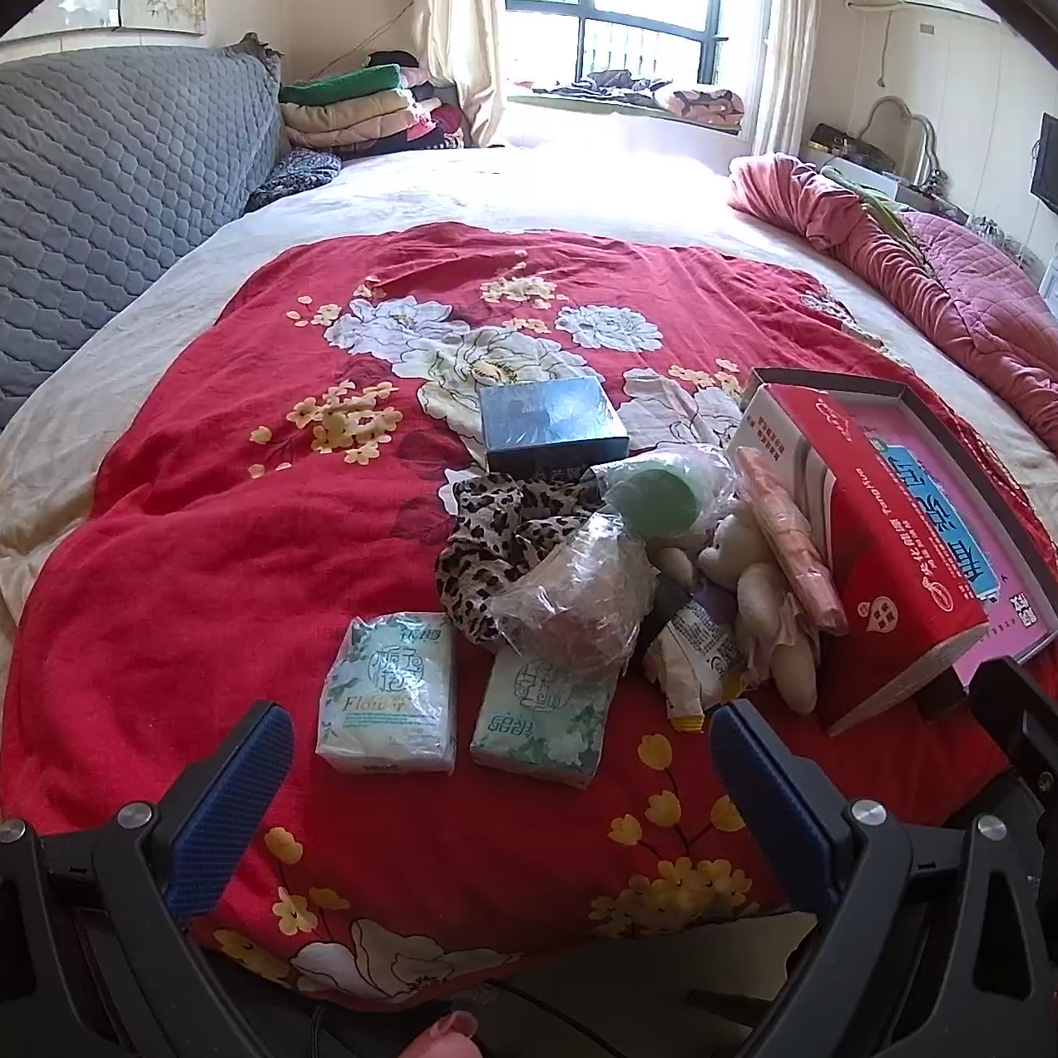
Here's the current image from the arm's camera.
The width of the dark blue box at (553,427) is 7 centimeters.
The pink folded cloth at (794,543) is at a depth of 20 centimeters.
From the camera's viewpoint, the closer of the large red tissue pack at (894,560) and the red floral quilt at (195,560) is the large red tissue pack.
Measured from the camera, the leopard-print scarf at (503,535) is 24 centimeters away.
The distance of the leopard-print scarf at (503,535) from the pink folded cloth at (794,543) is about 13 centimeters.
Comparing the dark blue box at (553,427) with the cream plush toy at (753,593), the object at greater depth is the dark blue box.
